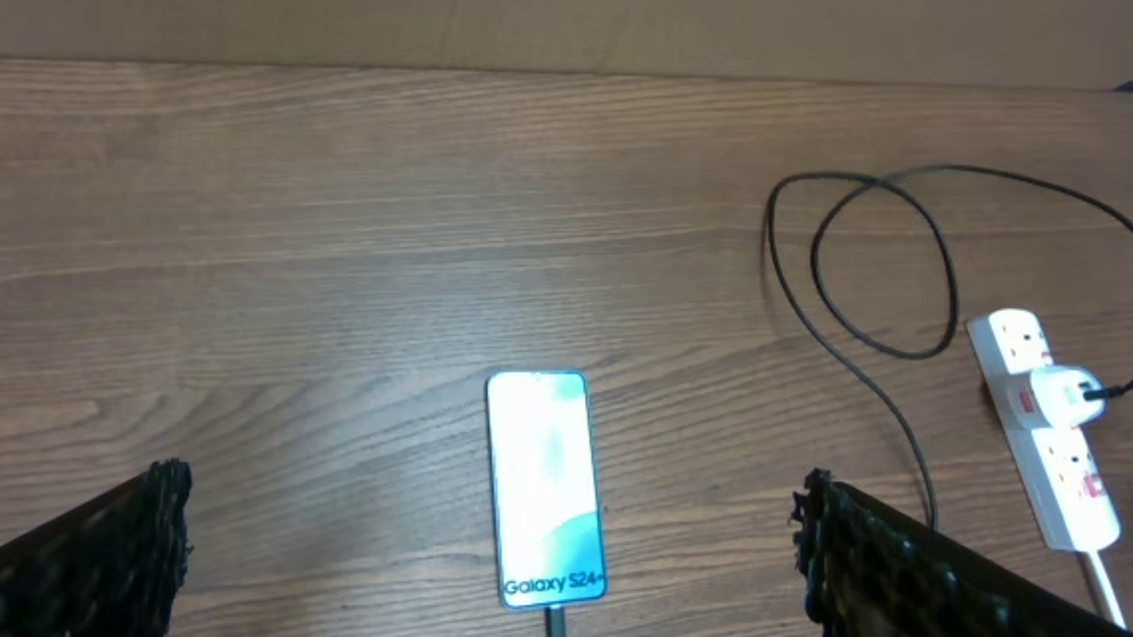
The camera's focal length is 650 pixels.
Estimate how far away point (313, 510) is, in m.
0.42
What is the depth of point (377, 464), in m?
0.44
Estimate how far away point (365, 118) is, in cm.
51.9
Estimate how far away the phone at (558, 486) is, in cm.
47.6
